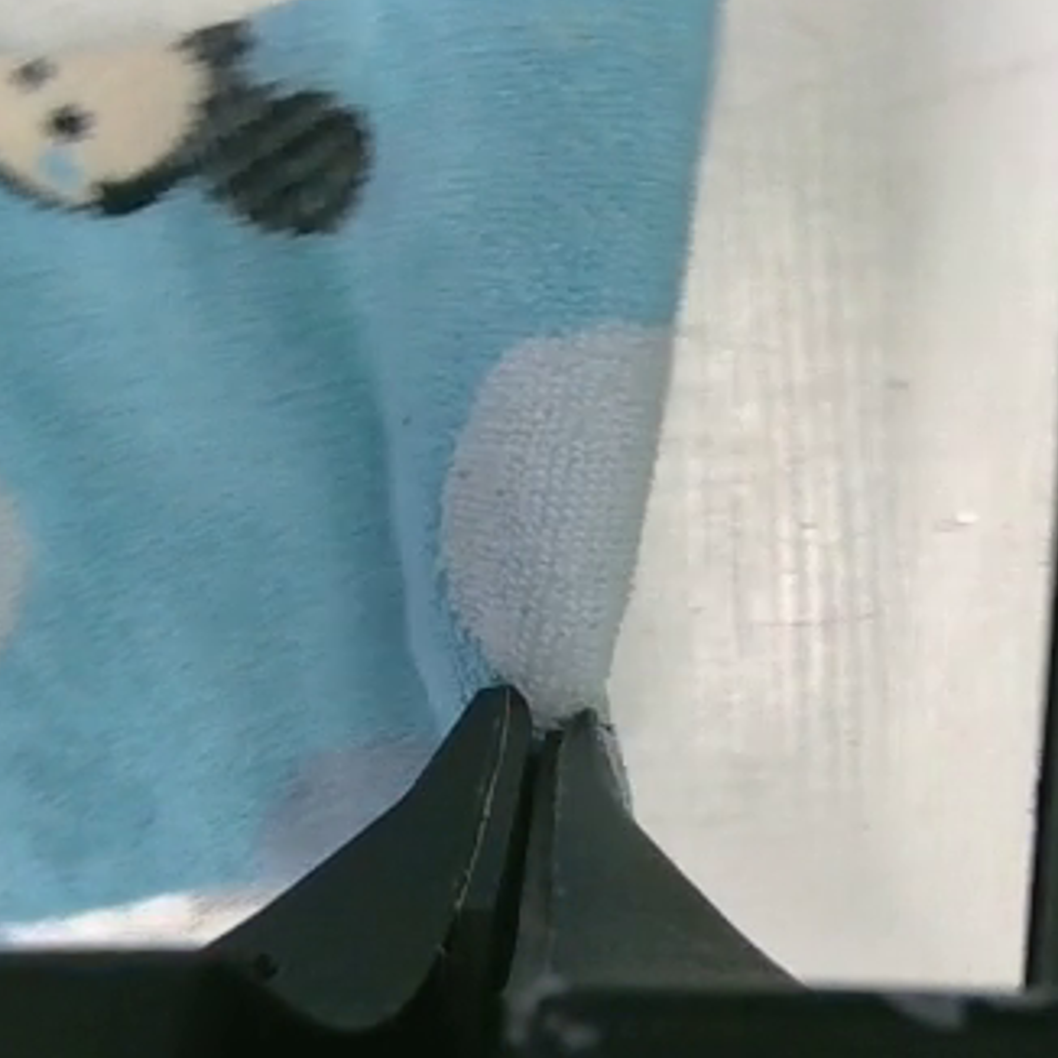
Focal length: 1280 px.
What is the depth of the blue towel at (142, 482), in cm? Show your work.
True size ≈ 12.7 cm
Edge pixels: (65, 54), (216, 887)
Apparent size = sqrt((216 - 65)^2 + (887 - 54)^2) = 847 px
Distance from the camera = focal length * true size / apparent size = 1280 * 12.7 / 847 = 19.2 cm
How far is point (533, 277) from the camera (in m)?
0.16
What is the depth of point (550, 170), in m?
0.16
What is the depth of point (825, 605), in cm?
21.4
